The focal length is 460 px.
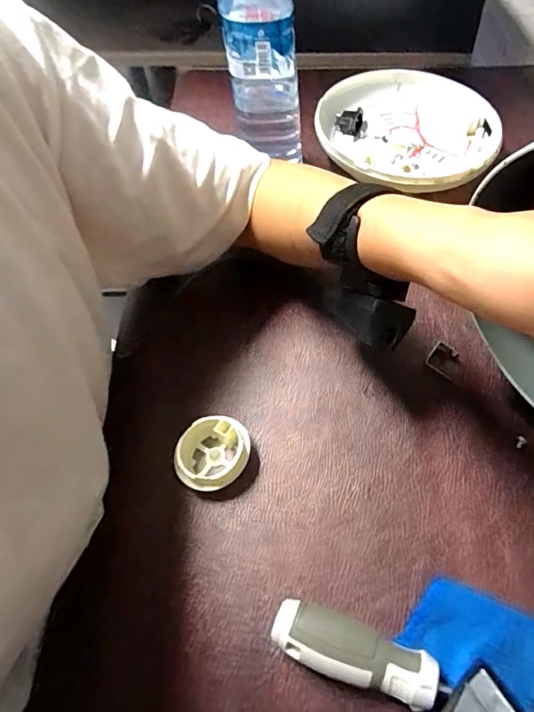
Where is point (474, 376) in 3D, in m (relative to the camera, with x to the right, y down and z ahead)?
(0.165, 0.015, 0.341)

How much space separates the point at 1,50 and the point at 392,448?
319 mm

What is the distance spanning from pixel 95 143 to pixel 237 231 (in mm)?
115

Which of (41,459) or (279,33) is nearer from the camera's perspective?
(41,459)

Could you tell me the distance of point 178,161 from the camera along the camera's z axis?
30.2cm

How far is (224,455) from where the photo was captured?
0.34 metres

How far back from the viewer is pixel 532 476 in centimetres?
30.2

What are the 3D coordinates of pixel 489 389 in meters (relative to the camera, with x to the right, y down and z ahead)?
(0.173, 0.025, 0.334)

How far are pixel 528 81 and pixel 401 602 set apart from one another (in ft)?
2.24

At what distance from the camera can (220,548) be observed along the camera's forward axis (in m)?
0.31

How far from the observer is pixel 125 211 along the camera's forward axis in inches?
11.99

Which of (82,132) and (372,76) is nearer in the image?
(82,132)

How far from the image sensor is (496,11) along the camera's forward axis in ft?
2.06

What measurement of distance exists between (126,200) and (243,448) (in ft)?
0.58

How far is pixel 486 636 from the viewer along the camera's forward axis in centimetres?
26.2

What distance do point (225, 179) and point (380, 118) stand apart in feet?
0.96

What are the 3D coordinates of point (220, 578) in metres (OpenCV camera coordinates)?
(-0.022, 0.128, 0.307)

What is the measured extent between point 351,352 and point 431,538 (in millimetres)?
141

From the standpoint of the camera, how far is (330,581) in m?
0.29

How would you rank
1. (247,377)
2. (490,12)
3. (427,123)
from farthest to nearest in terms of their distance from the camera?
(490,12)
(427,123)
(247,377)

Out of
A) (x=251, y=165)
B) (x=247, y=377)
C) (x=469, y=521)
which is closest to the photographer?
(x=469, y=521)

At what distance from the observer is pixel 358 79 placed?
0.49 metres

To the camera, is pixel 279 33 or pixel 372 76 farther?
pixel 372 76
